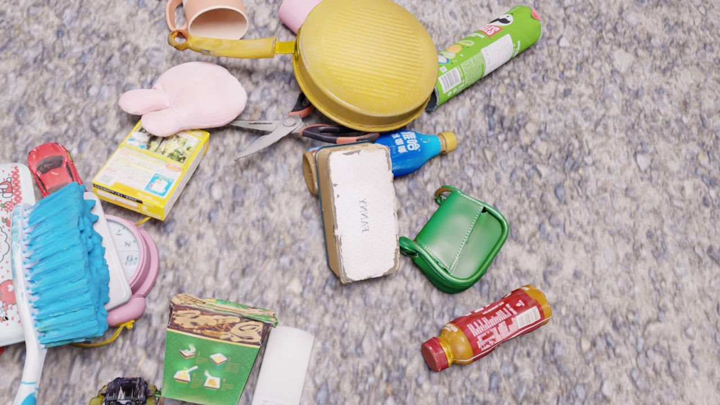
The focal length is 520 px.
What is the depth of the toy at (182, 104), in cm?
67.6
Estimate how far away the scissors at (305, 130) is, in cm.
69.8
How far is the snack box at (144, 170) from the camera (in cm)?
64.5
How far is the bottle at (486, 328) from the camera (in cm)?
67.1
